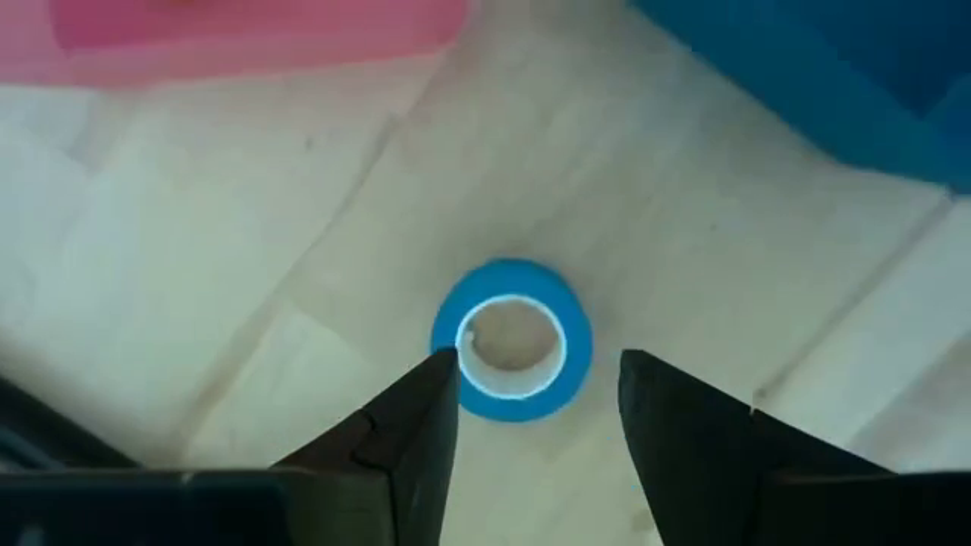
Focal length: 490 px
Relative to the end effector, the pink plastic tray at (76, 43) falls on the left.
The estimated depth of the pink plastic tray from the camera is nineteen centimetres.
